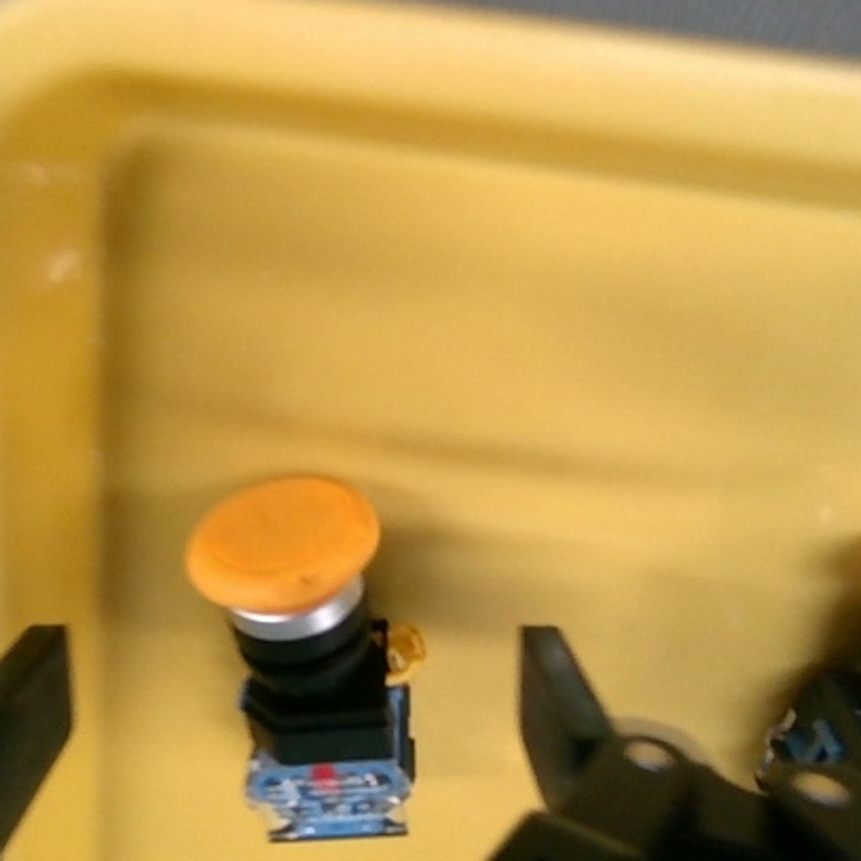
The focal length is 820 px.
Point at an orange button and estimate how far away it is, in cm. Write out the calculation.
Position in the image: (280, 546)
Edge pixels: (189, 544), (377, 544)
Apparent span = 377 - 189 = 188 px
Physical span ~ 3.8 cm
Distance = focal length * physical span / apparent span = 820 * 3.8 / 188 = 16.6 cm
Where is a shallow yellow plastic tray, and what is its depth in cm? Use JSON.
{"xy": [633, 314], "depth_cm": 16.6}
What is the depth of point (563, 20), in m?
0.149
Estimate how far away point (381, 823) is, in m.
0.182
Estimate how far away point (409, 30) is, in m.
0.127
